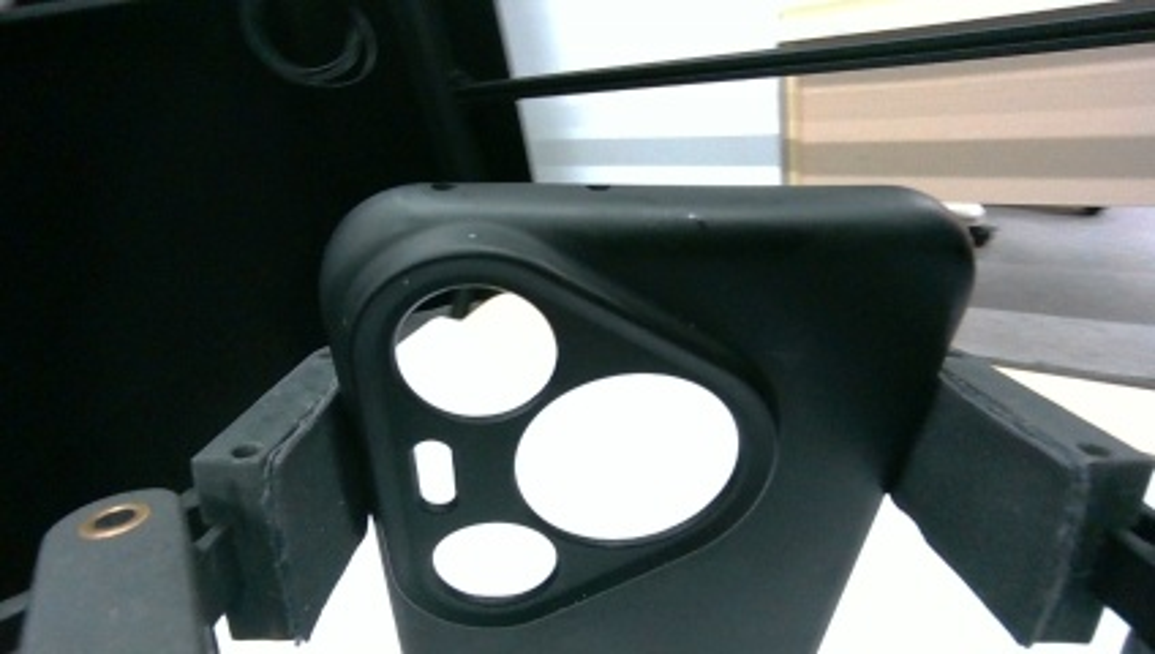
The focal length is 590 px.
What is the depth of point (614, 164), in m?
1.62
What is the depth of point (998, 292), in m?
1.48
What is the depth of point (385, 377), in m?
0.07
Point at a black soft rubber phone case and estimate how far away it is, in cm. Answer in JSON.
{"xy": [774, 292], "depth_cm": 7.1}
